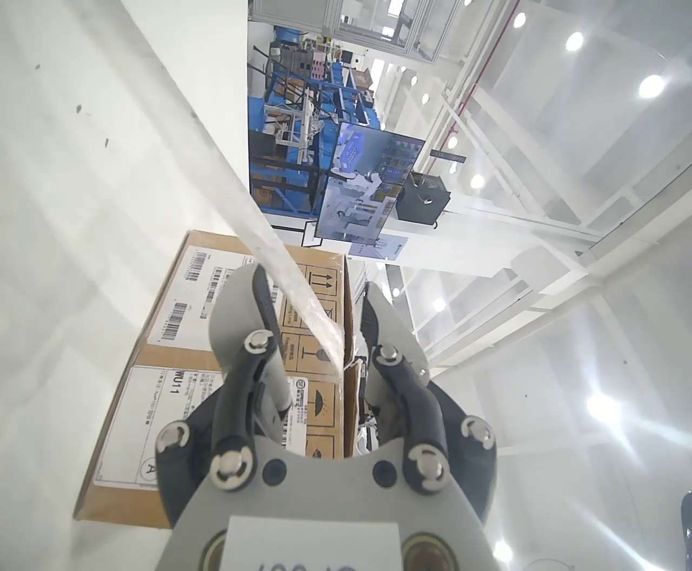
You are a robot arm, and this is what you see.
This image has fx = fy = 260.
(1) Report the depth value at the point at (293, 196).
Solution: 3.41 meters
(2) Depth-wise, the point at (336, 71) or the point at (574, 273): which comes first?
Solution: the point at (574, 273)
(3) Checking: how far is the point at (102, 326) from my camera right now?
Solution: 0.14 meters
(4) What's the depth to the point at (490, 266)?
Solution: 4.63 meters
